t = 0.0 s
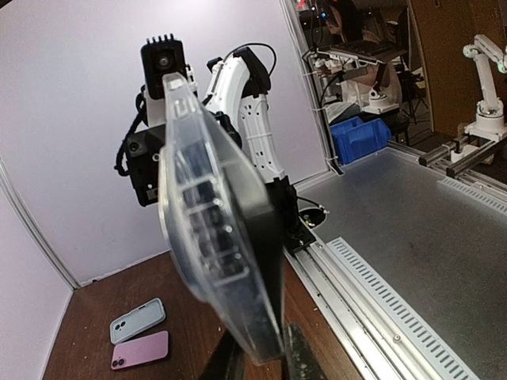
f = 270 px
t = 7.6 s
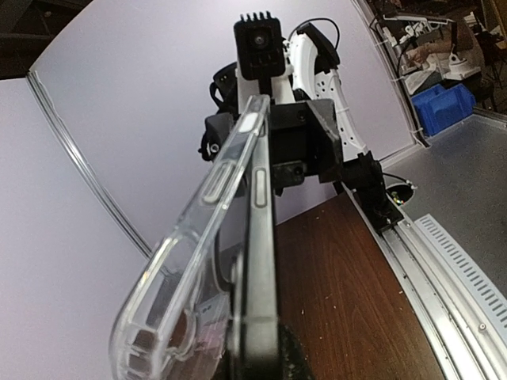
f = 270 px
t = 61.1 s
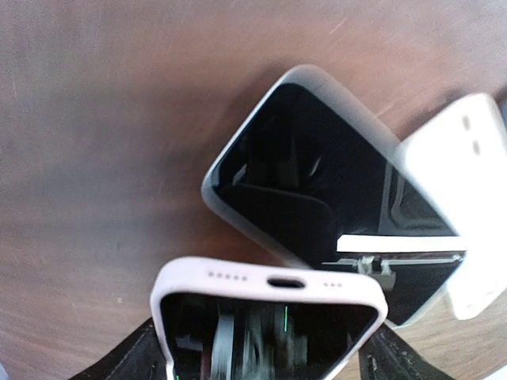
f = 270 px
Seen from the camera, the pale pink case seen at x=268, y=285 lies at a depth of 6.7 cm.
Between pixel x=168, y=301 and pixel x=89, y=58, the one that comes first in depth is pixel x=168, y=301.
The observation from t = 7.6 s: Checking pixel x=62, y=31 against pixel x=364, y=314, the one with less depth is pixel x=364, y=314.
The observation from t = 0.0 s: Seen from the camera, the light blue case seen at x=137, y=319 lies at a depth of 53.4 cm.
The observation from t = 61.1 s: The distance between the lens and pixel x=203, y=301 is 6.6 cm.
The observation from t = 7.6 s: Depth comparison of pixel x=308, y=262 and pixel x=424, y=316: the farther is pixel x=308, y=262.
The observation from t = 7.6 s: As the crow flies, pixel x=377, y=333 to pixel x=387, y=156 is 57.6 cm.
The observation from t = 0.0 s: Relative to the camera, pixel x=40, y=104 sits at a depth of 56.5 cm.
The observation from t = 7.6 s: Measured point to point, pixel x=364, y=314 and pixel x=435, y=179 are 38.2 cm apart.
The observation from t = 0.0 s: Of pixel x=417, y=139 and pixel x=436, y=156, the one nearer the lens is pixel x=436, y=156.
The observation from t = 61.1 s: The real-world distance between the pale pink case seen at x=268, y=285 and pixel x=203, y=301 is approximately 1.8 cm.
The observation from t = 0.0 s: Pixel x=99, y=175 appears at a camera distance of 69.5 cm.
